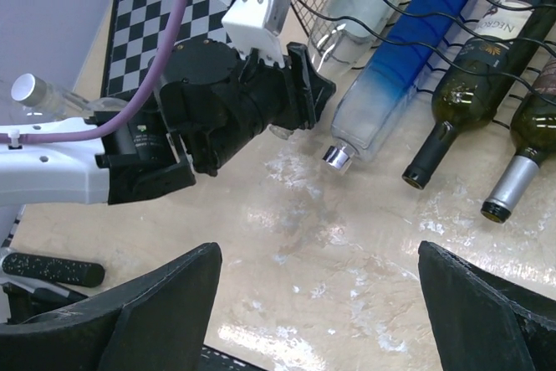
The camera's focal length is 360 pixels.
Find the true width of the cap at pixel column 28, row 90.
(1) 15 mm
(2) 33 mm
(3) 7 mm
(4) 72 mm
(2)
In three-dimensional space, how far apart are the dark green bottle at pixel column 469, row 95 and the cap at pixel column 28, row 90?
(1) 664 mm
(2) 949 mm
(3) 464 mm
(3)
